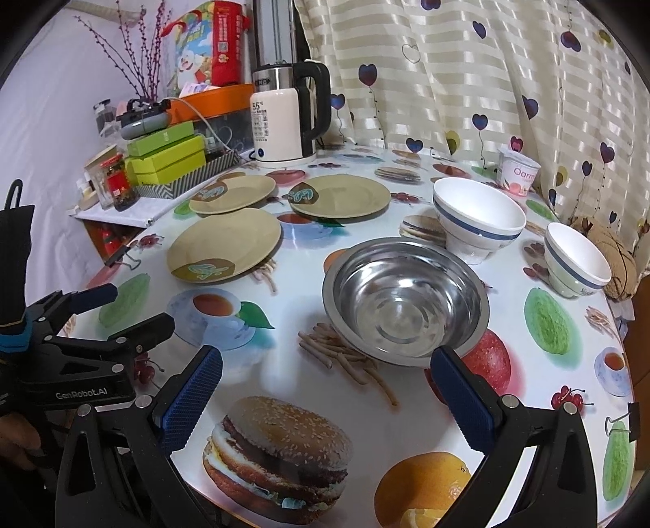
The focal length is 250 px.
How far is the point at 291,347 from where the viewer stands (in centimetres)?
19.1

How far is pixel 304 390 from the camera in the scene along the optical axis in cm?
16.3

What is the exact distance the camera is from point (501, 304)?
207mm

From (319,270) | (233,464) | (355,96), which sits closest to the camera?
(233,464)

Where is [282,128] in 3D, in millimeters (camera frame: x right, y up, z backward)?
(-88, 308, -450)

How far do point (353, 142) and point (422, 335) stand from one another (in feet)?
2.09

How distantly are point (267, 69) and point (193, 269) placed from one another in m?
0.43

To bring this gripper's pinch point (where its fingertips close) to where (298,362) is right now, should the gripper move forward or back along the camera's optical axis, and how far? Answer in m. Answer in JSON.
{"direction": "forward", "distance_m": 0.052}

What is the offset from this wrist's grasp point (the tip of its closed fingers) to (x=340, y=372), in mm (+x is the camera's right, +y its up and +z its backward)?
(10, -34, -44)

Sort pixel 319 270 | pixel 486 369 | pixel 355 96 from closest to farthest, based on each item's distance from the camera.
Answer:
1. pixel 486 369
2. pixel 319 270
3. pixel 355 96

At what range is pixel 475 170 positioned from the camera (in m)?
0.52

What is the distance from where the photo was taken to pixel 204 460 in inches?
4.74

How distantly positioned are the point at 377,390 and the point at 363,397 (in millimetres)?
11

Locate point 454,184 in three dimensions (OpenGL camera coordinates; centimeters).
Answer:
(15.6, 11.0, -25.6)

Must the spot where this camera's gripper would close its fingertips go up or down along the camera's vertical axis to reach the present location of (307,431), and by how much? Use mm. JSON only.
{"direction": "down", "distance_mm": 65}

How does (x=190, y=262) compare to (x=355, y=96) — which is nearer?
(x=190, y=262)

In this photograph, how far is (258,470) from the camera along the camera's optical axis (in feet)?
0.39

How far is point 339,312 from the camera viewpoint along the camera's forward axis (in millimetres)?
178

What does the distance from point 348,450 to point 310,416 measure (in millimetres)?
35

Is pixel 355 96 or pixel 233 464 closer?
pixel 233 464

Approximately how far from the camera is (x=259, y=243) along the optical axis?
283 millimetres

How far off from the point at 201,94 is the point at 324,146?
0.38 meters

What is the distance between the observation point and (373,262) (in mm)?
215

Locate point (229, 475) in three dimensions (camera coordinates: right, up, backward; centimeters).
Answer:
(-6.2, -12.9, -11.4)

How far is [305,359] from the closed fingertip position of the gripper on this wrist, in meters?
0.06

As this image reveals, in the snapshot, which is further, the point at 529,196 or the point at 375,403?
the point at 529,196

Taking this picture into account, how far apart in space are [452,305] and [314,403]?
0.14m
